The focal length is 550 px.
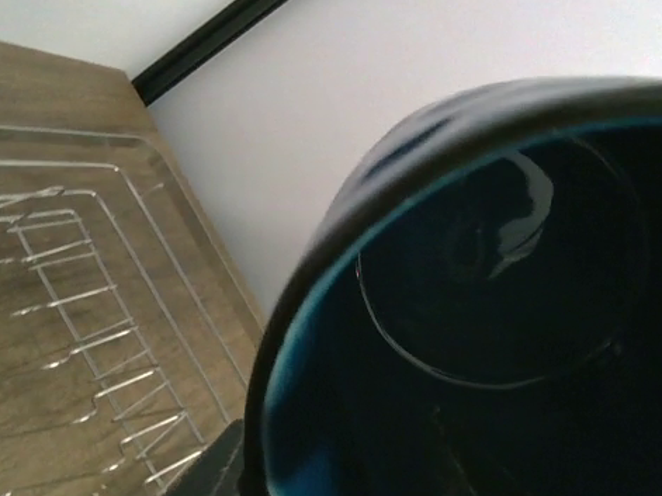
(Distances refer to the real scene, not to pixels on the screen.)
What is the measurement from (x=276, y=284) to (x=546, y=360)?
24.38 inches

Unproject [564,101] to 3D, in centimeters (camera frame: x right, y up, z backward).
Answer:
(2.1, 1.3, -4.8)

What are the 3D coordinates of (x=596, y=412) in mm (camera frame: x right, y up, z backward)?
(61, -38, -125)

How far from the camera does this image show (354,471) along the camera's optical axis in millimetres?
98

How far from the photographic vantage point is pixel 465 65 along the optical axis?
64.1 cm

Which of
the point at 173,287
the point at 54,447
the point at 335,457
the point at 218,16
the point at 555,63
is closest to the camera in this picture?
the point at 335,457

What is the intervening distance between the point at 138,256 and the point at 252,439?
50.2 centimetres

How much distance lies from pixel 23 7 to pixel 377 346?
0.52m

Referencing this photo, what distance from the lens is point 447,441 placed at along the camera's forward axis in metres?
0.08

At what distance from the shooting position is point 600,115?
0.158 ft

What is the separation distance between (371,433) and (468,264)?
0.152ft

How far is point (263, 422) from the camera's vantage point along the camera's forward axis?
0.07 meters

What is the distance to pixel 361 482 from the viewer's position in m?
0.10

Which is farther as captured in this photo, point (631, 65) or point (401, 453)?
point (631, 65)

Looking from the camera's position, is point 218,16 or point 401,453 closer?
point 401,453

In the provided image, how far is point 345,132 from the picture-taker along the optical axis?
69.0 centimetres

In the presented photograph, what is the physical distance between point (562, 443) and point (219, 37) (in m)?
0.68

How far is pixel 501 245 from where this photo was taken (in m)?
0.13

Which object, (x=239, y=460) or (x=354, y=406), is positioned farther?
(x=354, y=406)

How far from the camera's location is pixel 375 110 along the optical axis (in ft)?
2.22

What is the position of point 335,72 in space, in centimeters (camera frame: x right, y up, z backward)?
(0.5, 21.7, -68.2)

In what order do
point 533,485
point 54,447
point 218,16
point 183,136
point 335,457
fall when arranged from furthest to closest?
point 183,136 → point 218,16 → point 54,447 → point 533,485 → point 335,457

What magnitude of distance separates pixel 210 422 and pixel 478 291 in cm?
42.8
